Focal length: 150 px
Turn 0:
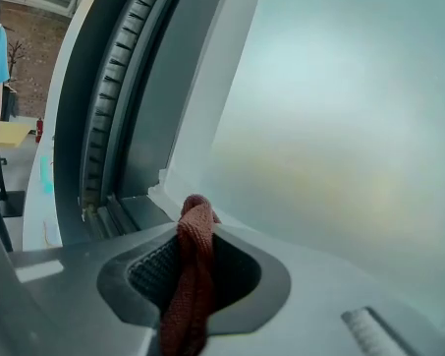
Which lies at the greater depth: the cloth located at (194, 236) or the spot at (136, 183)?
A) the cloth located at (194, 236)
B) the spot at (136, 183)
B) the spot at (136, 183)

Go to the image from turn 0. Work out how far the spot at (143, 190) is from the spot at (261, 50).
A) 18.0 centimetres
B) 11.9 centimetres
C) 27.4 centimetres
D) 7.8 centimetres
A) 18.0 centimetres

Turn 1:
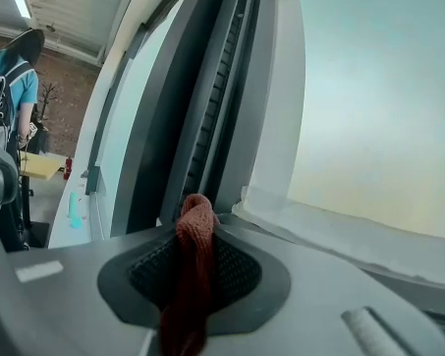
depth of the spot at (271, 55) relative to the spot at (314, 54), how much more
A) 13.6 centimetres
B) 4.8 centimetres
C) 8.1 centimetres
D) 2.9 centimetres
D) 2.9 centimetres

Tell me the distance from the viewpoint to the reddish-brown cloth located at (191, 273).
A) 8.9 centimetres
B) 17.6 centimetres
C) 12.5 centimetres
A) 8.9 centimetres

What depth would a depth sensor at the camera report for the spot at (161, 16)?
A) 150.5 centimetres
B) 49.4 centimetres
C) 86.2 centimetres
C) 86.2 centimetres

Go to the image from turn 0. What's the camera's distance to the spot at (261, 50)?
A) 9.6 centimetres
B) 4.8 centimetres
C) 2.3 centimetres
A) 9.6 centimetres

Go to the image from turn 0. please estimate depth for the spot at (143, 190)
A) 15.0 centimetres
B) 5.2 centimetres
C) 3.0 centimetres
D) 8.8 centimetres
A) 15.0 centimetres

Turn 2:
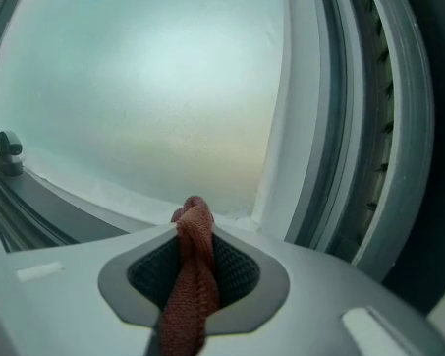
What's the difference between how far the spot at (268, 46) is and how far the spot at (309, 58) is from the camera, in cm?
2.0 centimetres

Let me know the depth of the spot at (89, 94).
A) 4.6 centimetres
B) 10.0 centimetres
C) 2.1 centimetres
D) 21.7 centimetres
B) 10.0 centimetres

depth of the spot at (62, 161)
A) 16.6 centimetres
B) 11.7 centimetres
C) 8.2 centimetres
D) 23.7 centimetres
B) 11.7 centimetres

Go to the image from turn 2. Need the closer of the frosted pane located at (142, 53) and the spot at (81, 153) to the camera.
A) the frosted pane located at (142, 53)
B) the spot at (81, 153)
A) the frosted pane located at (142, 53)

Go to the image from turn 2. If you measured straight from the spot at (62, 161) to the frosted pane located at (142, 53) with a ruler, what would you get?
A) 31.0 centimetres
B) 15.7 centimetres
B) 15.7 centimetres

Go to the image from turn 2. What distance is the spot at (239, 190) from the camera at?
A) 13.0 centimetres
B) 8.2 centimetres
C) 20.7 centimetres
A) 13.0 centimetres

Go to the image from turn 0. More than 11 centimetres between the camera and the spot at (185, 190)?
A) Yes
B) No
A) Yes

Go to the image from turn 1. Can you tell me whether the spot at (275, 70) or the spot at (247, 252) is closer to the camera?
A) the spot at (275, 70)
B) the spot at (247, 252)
B) the spot at (247, 252)

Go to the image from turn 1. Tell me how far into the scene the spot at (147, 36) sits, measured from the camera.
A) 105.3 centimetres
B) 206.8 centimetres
A) 105.3 centimetres

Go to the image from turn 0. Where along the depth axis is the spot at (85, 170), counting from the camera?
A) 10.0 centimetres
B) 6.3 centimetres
A) 10.0 centimetres

